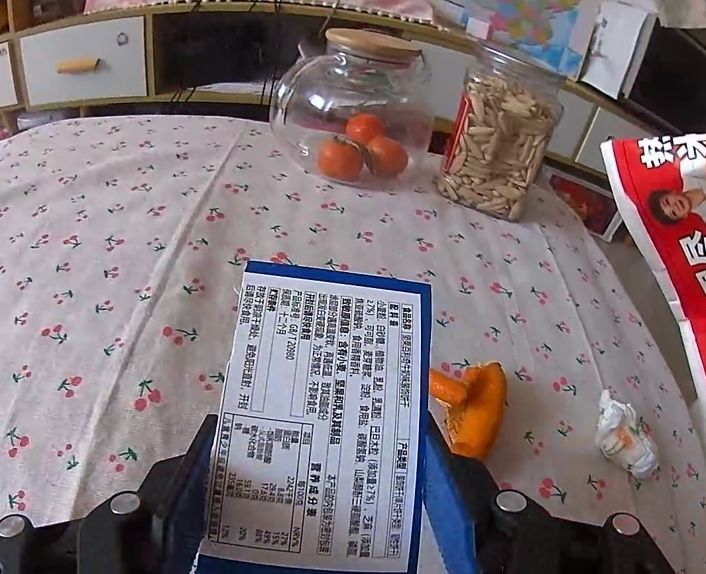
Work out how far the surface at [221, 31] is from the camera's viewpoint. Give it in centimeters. 73.9 centimeters
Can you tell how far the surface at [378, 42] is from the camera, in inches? 11.6 inches
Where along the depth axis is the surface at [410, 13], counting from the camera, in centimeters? 71.3 centimeters
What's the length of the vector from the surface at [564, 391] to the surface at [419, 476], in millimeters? 182 millimeters
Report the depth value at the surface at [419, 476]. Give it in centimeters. 9.6 centimeters
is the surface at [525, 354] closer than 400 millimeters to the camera yep
